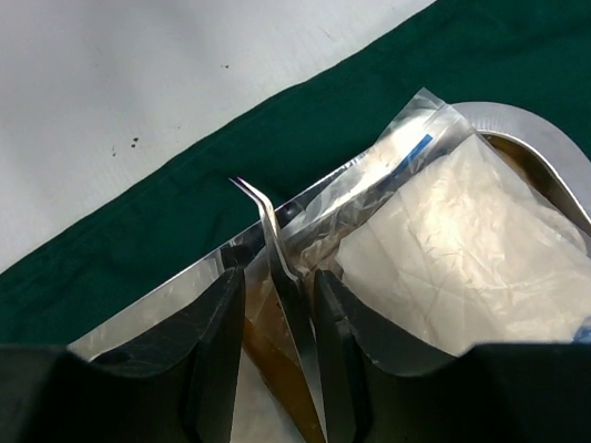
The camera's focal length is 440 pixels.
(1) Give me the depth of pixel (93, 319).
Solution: Roughly 6.9 inches from the viewpoint.
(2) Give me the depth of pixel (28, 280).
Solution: Roughly 7.2 inches from the viewpoint.
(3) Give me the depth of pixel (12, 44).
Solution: Roughly 7.9 inches from the viewpoint.
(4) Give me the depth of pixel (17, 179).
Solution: Roughly 7.6 inches from the viewpoint.
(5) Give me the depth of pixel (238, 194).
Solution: Roughly 6.6 inches from the viewpoint.
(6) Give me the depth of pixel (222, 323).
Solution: Roughly 3.9 inches from the viewpoint.
